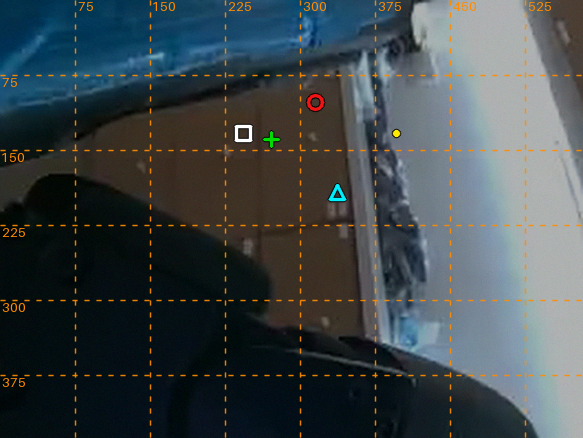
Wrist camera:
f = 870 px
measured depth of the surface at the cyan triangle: 2.67 m
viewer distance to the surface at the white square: 2.88 m
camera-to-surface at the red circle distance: 2.92 m
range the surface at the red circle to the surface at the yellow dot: 0.44 m
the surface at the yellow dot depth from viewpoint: 3.22 m
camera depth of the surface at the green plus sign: 2.85 m
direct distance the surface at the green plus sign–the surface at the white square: 0.10 m
